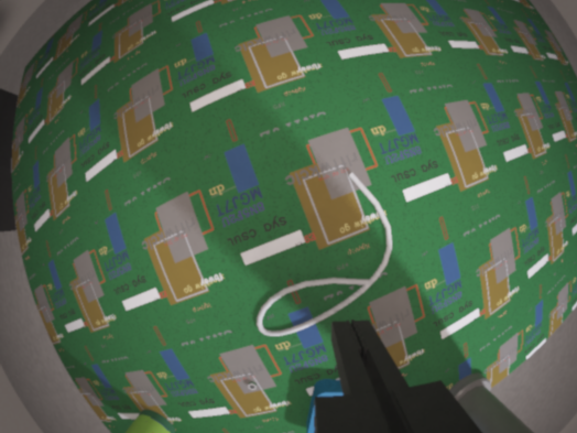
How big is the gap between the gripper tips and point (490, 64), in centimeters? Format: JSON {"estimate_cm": 42.0}
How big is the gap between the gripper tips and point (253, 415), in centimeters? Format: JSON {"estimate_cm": 25.1}
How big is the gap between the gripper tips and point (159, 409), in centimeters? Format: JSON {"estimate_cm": 35.1}
